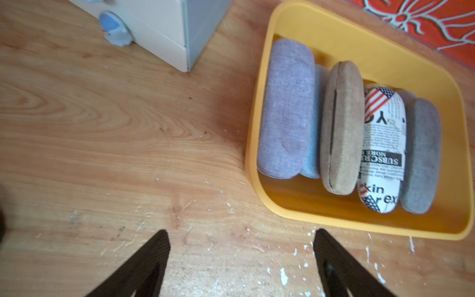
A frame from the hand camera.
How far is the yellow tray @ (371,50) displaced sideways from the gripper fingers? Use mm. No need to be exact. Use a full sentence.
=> The left-right offset of the yellow tray @ (371,50) with respect to the end effector is 200 mm right.
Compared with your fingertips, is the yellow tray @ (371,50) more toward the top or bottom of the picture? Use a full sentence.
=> The yellow tray @ (371,50) is nearer the top of the picture than the fingertips.
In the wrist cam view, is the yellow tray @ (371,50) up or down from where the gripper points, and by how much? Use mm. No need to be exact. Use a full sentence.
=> In the wrist camera image, the vertical offset of the yellow tray @ (371,50) from the gripper's pointing line is 94 mm up.
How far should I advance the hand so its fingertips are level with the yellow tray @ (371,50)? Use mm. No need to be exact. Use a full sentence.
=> The along-axis distance from the fingertips to the yellow tray @ (371,50) works out to 221 mm.
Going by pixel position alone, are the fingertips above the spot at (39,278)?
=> Yes.
